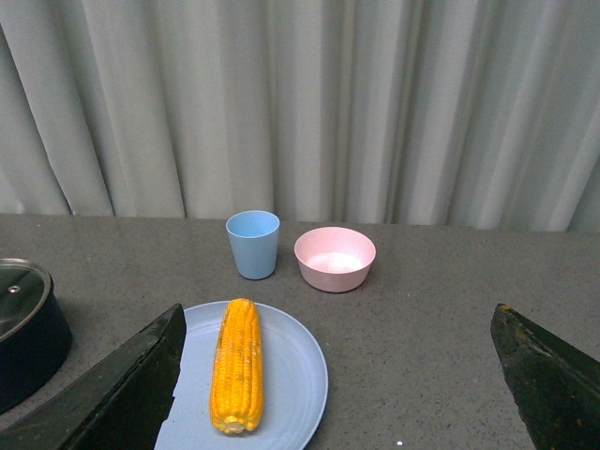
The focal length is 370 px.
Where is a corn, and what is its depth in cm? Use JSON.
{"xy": [236, 364], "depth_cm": 36.6}
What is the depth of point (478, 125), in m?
0.645
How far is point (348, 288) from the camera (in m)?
0.532
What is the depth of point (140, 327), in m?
0.480
